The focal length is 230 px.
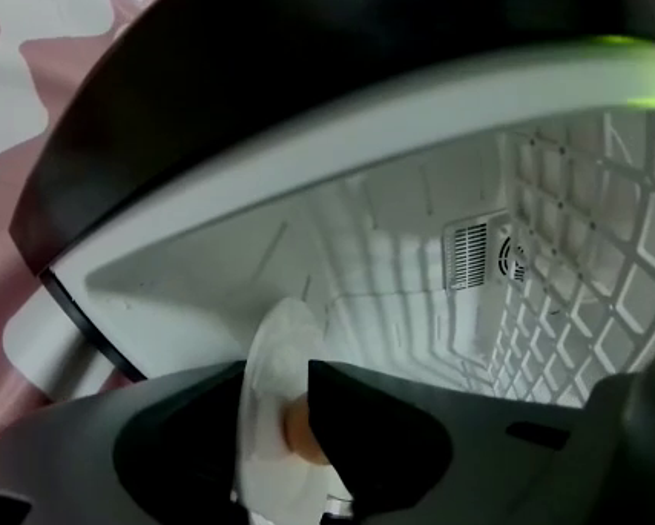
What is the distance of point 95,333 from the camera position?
55 millimetres

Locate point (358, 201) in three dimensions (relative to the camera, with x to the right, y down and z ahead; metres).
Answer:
(0.032, -0.060, 0.229)

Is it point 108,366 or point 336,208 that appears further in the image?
point 336,208

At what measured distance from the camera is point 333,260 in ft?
0.890

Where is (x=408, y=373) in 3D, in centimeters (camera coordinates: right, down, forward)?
(13.3, 17.6, 35.2)

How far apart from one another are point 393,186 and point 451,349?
0.279m

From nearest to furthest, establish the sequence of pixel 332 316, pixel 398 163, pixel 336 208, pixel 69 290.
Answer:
1. pixel 69 290
2. pixel 398 163
3. pixel 336 208
4. pixel 332 316

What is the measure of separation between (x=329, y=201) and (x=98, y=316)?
21.0 centimetres

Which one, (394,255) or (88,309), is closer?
(88,309)

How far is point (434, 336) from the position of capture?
0.335 m

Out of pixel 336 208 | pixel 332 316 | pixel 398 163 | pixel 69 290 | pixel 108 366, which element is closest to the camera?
pixel 69 290

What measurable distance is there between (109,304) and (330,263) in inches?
9.19

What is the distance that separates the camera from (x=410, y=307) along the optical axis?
12.09 inches

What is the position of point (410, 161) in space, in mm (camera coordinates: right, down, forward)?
(79, -92, 205)

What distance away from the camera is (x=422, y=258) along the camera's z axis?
26.6cm

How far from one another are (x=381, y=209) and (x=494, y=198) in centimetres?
12.4

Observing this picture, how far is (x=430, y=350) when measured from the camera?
1.153ft

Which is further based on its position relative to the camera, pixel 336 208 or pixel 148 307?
pixel 336 208

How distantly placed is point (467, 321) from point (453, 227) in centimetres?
15.5

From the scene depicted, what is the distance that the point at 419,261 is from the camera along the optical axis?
0.268 metres

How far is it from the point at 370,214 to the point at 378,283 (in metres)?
0.092

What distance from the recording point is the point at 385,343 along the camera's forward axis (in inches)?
13.68

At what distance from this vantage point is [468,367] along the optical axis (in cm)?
32.3
